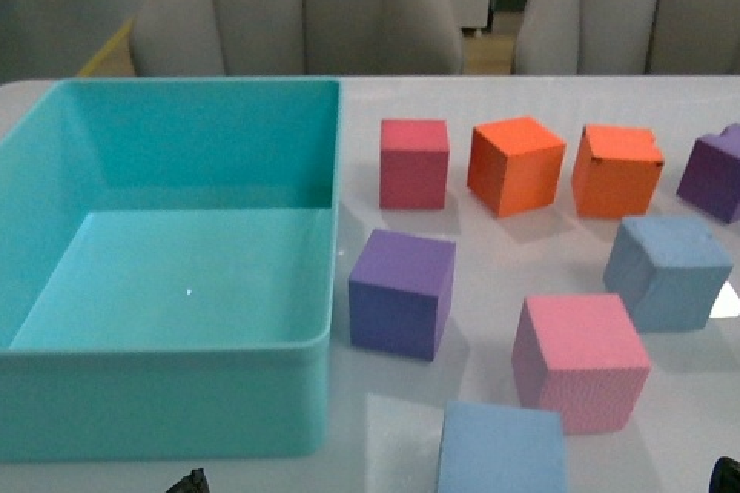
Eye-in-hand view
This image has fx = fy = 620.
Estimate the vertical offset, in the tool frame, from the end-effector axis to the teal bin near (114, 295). down: 13.7 cm
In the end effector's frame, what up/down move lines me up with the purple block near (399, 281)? down: 9.3 cm
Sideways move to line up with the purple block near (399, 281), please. left: 0.1 cm
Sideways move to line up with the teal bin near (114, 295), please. left: 21.8 cm
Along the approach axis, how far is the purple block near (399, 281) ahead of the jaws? 27.2 cm
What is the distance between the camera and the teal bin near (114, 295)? 46.7 cm
